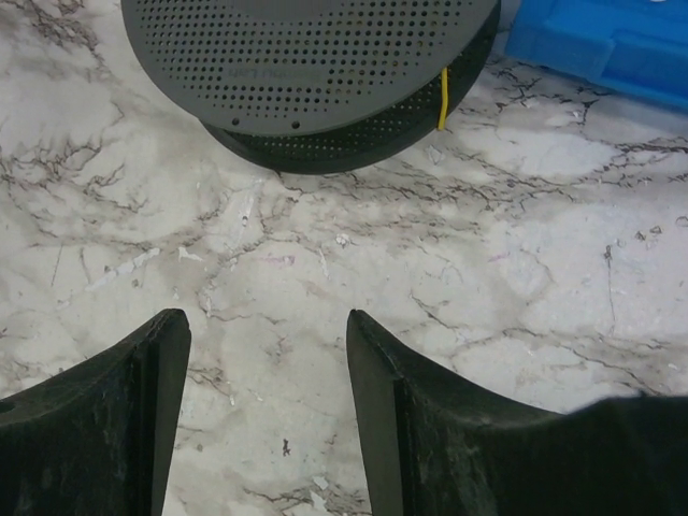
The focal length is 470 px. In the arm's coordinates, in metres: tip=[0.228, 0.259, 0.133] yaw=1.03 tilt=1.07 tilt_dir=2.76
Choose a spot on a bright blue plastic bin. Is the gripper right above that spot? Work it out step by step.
Bright blue plastic bin: at (645, 47)
Spot straight below the gripper: (335, 328)
Error right in the picture ≈ 0.142 m
Error up in the picture ≈ 0.109 m
Picture right, in the arm's axes = (cos(yaw), sin(yaw)) = (cos(1.03), sin(1.03)) = (0.515, 0.857)
Picture up, in the arm's axes = (-sin(yaw), cos(yaw)) = (-0.857, 0.515)
Move = error right × picture right + error up × picture up = 0.142 × (0.515, 0.857) + 0.109 × (-0.857, 0.515) = (-0.020, 0.178) m
Goal = tip + move = (0.228, 0.259) + (-0.020, 0.178) = (0.208, 0.437) m
Length of the move = √((-0.020)² + 0.178²) = 0.179 m
Lined up (within 0.02 m)? 0.179 ≥ 0.02, so no
